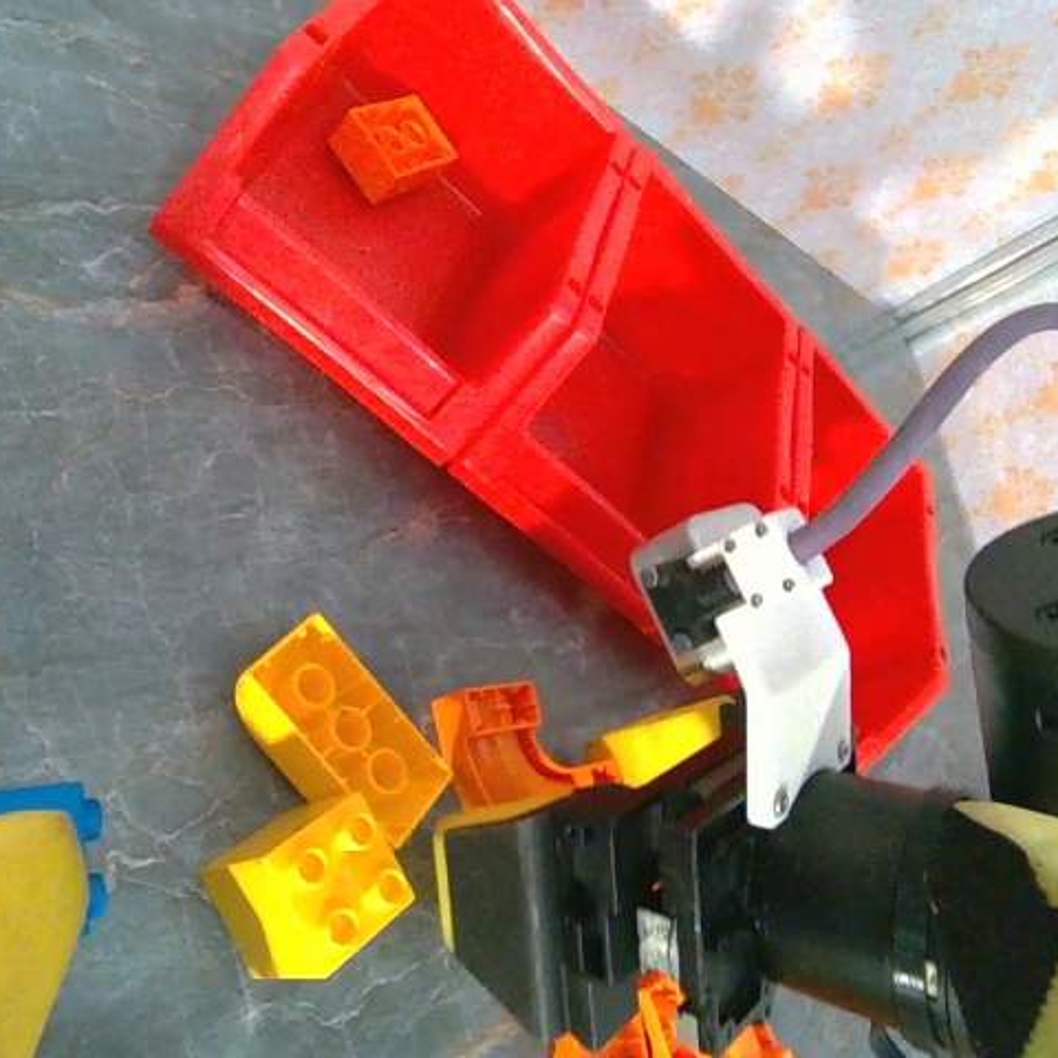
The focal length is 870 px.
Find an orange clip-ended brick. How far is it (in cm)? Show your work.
Pixel: (391, 144)
Endpoints: (363, 106), (417, 184)
Size in the image = sqrt((417 - 363)^2 + (184 - 106)^2) = 95 px
Physical size ≈ 3.7 cm
Depth = focal length * physical size / size in the image = 870 * 3.7 / 95 = 33.9 cm
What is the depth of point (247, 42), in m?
0.36
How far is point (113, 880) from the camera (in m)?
0.21
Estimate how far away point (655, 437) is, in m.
0.44
